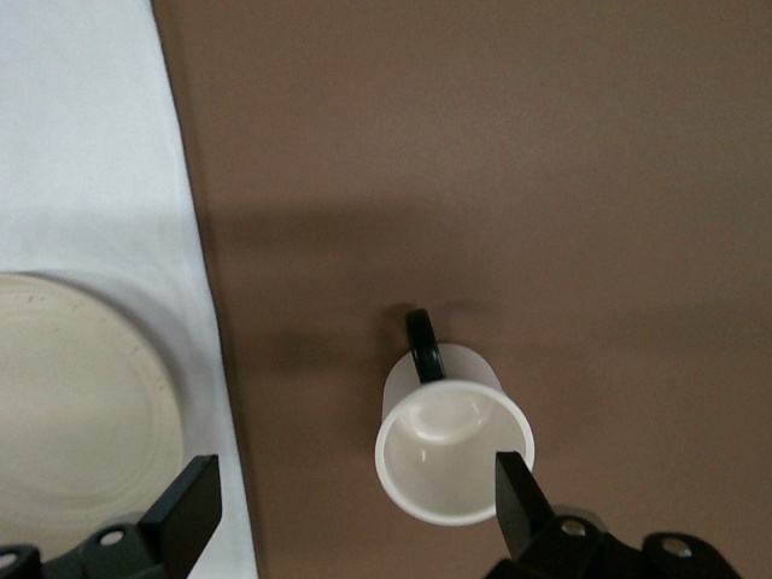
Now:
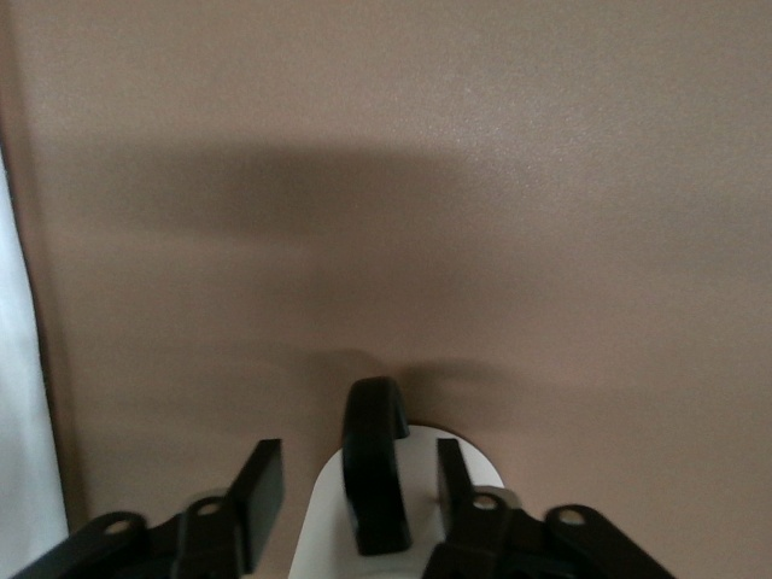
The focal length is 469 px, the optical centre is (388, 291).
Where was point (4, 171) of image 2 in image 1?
[197, 231]
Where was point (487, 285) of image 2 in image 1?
[469, 254]
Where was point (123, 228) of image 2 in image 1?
[263, 253]
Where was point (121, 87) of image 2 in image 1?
[257, 177]
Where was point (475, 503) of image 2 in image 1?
on the gripper
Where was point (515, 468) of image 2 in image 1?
[504, 362]
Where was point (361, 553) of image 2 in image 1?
[424, 385]
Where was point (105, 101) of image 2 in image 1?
[249, 186]
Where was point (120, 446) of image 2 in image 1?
[267, 385]
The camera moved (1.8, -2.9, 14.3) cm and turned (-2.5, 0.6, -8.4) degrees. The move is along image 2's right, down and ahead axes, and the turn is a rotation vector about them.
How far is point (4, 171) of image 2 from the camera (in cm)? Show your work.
Same point in image 1: (197, 231)
Lens distortion: small
Corrected for the turn = (197, 231) rotated by (2.5, -0.6, 8.4) degrees = (202, 182)
Shift in x = 202 − 4 = 198 px
Pixels from centre = 202 − 388 = -186 px
Depth = (focal length × move right − pixels from centre × move ahead) / shift = (469 × 1.8 − (-186) × 14.3) / 198 = (844.2 − (-2659.8)) / 198 = 3504 / 198 = 17.7 cm
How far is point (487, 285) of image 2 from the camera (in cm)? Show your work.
Same point in image 1: (469, 254)
Lens distortion: small
Corrected for the turn = (469, 254) rotated by (2.5, -0.6, 8.4) degrees = (470, 245)
Shift in y = 245 − 285 = -40 px
Pixels from centre = 245 − 291 = -46 px
Depth = (focal length × move down − pixels from centre × move ahead) / shift = (469 × (-2.9) − (-46) × 14.3) / (-40) = (-1360.1 − (-657.8)) / (-40) = -702.3 / (-40) = 17.6 cm
